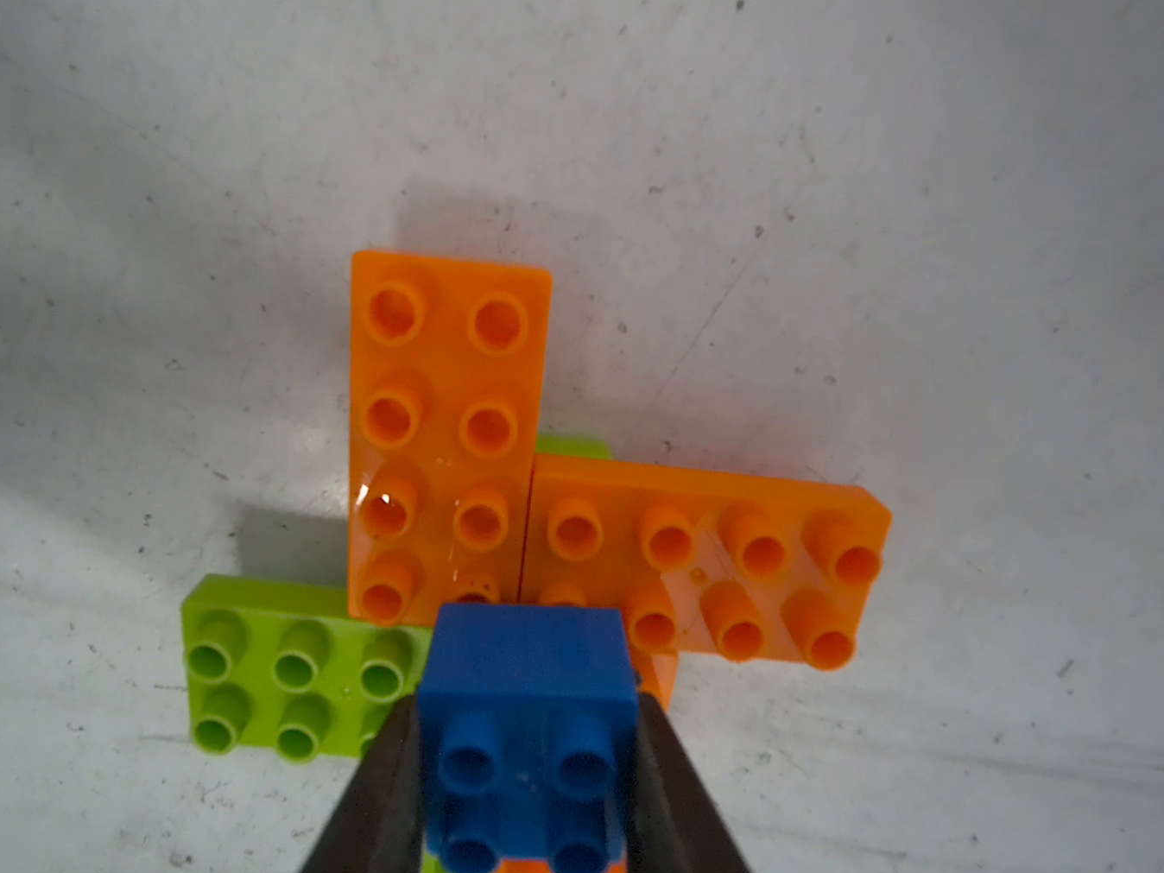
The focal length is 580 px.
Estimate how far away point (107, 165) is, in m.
0.10
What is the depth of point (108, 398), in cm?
11.6
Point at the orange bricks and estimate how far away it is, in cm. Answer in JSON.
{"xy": [447, 419], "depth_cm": 9.7}
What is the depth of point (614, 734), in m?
0.08
